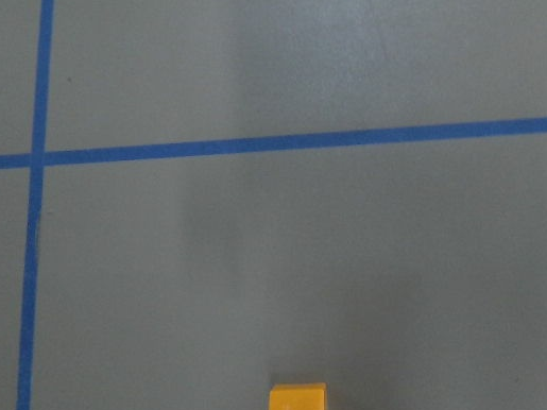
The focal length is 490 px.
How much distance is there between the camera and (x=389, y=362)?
0.292 meters

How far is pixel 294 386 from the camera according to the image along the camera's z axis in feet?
0.959

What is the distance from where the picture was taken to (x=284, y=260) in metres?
0.311

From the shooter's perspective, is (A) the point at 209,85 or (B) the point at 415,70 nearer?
(B) the point at 415,70

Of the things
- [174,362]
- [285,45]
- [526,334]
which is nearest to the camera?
[526,334]

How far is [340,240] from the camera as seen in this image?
1.009 feet

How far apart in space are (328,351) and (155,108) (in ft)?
0.647

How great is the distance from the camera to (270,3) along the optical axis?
340 millimetres

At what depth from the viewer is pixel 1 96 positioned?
0.361 m

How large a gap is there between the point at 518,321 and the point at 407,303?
66 mm

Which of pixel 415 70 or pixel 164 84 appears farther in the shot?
pixel 164 84

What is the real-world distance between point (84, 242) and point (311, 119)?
17.2 cm

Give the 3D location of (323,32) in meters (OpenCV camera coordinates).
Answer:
(0.034, -0.116, 0.331)

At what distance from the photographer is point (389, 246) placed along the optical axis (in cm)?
30.2

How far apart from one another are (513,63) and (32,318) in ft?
1.161

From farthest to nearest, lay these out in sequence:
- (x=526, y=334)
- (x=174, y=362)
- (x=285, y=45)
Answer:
(x=285, y=45) → (x=174, y=362) → (x=526, y=334)

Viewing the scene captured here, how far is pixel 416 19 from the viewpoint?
32.2cm

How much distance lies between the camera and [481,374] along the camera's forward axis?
28.2 cm

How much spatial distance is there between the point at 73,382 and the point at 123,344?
0.040 meters

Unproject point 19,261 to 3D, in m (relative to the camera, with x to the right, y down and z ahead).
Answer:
(-0.170, 0.038, 0.339)

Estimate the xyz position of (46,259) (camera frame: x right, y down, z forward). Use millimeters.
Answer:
(-152, 37, 336)

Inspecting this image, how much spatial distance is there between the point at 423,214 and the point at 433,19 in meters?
0.130

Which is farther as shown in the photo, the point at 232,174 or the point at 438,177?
the point at 232,174
